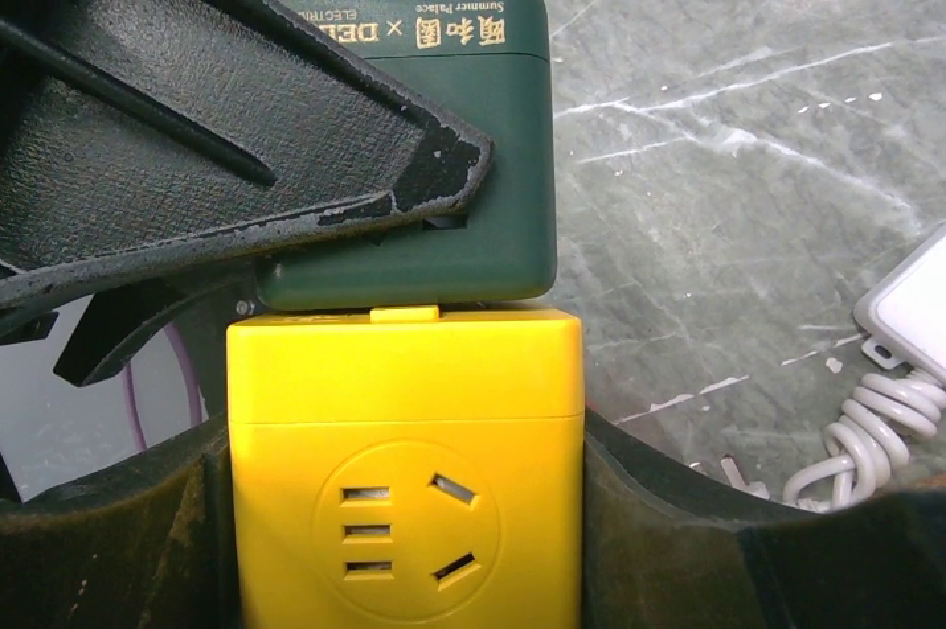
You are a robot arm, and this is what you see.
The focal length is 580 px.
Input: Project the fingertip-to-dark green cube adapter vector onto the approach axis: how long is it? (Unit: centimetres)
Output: 1.4 centimeters
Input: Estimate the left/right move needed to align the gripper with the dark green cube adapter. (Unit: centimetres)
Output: right by 1.0 centimeters
